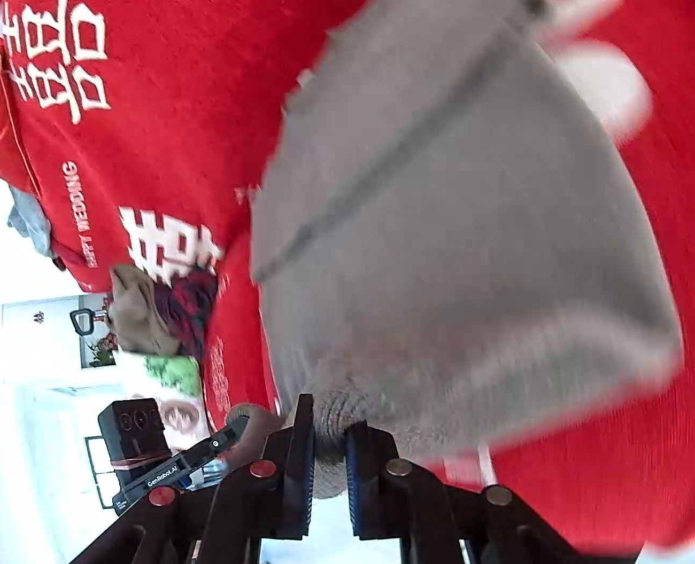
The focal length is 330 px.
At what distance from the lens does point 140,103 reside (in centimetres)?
37.5

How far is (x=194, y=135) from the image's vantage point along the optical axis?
436 millimetres

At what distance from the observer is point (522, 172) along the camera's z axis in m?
0.136

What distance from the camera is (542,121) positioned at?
12.3cm

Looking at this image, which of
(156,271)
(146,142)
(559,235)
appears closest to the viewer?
(559,235)

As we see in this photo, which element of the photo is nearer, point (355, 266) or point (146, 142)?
point (355, 266)

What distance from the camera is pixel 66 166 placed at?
0.495 m

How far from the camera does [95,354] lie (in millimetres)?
2414

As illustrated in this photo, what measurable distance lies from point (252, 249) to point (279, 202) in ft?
0.330

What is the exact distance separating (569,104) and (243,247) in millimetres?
629

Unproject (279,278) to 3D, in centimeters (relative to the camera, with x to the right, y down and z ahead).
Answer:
(-8.0, -0.5, 38.4)

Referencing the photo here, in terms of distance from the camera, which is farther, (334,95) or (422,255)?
(334,95)

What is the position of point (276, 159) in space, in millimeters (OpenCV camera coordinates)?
(-103, -183, 456)

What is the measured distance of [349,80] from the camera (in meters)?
0.281

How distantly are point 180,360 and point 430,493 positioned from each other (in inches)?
42.33

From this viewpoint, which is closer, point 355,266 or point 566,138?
point 566,138

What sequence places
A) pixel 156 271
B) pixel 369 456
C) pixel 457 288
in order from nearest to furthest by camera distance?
pixel 369 456 → pixel 457 288 → pixel 156 271

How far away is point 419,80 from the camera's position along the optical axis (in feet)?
0.637

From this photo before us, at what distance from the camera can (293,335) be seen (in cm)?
34.6

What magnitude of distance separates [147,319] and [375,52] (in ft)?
3.209

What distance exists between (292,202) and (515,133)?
0.268 meters

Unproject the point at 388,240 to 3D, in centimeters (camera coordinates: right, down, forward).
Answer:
(2.8, -2.9, 22.0)

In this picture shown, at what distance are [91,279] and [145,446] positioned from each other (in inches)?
40.46
